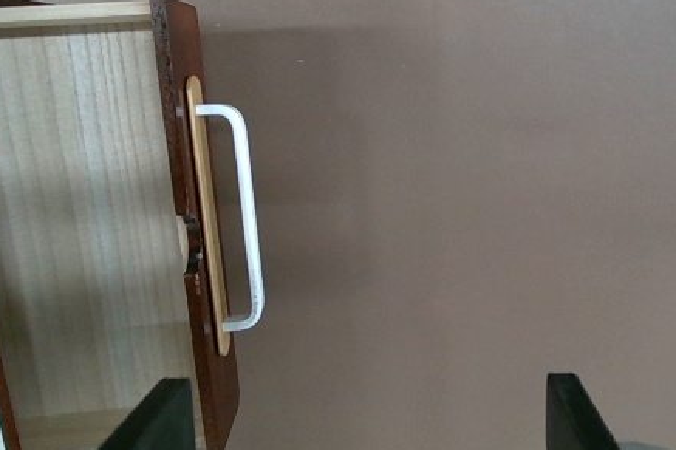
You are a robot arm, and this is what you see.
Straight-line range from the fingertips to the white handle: 28.7 cm.
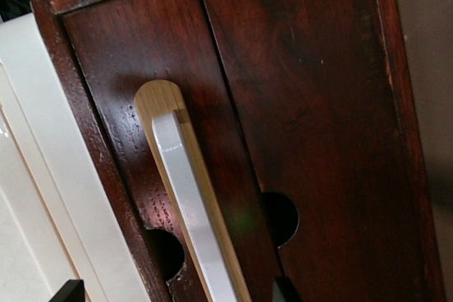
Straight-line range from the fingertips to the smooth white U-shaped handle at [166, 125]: 7.4 cm.
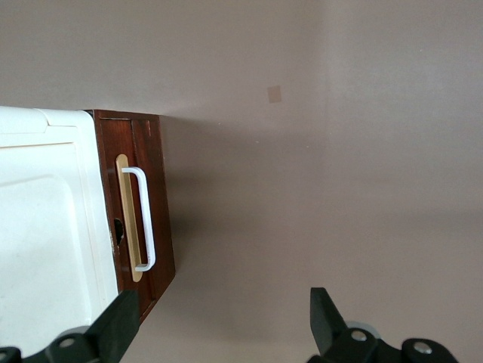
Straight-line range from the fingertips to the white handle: 31.9 cm.
